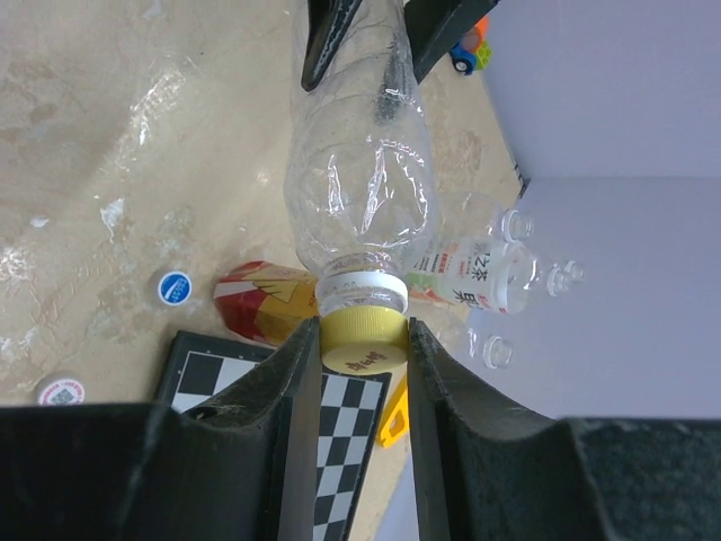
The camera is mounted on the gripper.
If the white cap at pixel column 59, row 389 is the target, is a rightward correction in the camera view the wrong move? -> yes
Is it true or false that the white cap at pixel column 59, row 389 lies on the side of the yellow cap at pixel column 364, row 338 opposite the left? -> false
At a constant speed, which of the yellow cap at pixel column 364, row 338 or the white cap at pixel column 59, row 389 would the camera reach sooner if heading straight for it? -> the yellow cap
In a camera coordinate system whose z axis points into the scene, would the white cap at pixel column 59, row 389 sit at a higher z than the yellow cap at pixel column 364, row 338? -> yes
